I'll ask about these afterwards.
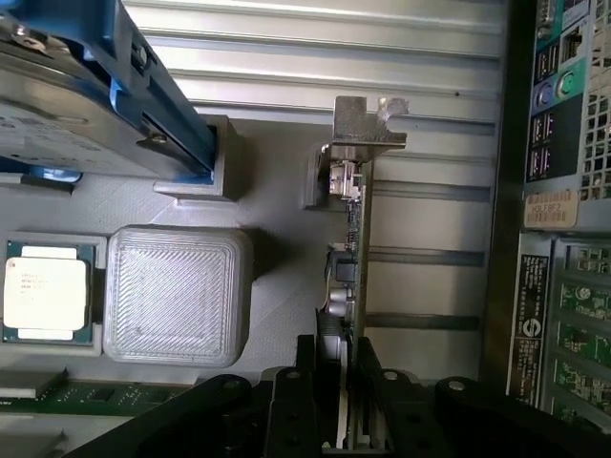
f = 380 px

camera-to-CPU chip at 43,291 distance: 7.8 inches.
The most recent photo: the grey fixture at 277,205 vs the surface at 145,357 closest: The surface at 145,357.
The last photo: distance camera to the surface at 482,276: 8.9 inches.
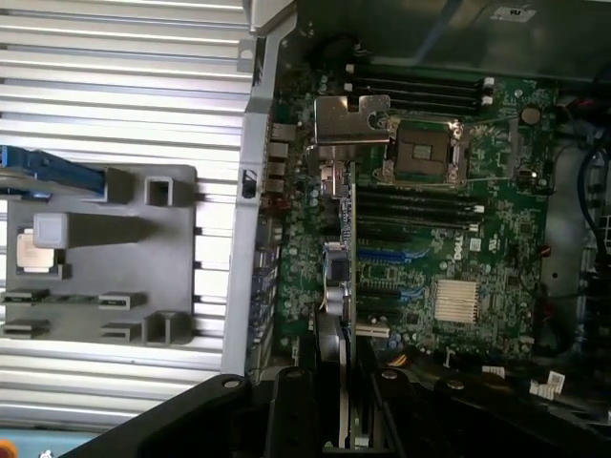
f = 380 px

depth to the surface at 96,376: 17.3 inches.
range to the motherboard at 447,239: 16.1 inches.
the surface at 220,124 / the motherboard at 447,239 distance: 11.3 inches.
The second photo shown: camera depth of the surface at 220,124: 17.2 inches.
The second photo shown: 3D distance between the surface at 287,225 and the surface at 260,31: 7.8 inches.
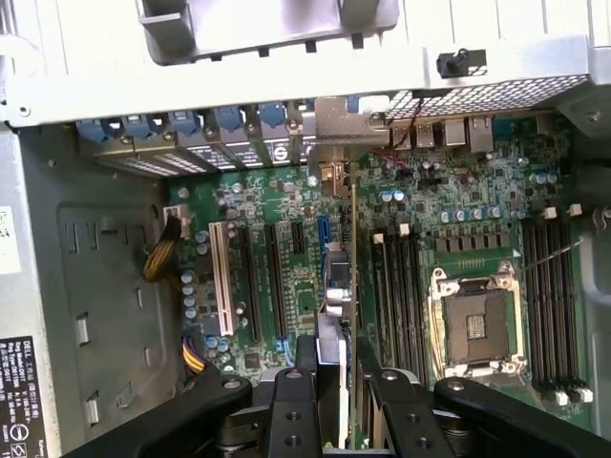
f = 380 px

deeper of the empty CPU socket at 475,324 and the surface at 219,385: The empty CPU socket at 475,324.
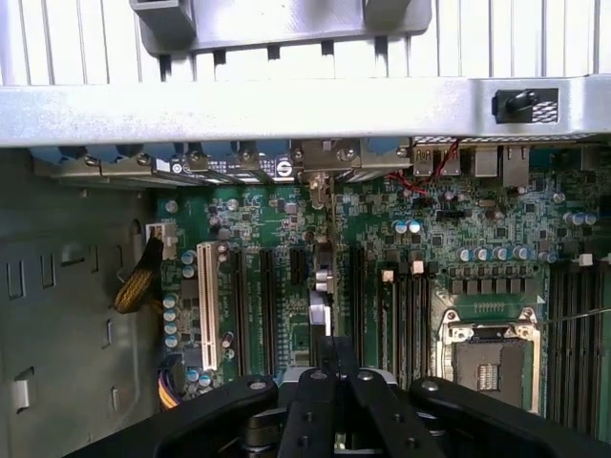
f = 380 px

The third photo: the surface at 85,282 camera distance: 7.0 inches.
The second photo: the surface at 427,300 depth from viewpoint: 16.1 inches.
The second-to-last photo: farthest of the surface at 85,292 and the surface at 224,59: The surface at 224,59.
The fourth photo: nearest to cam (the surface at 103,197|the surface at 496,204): The surface at 103,197.
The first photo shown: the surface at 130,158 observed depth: 5.9 inches.
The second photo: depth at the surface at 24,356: 17.4 inches.
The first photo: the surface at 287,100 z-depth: 8.8 inches.
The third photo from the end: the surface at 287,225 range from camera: 16.2 inches.
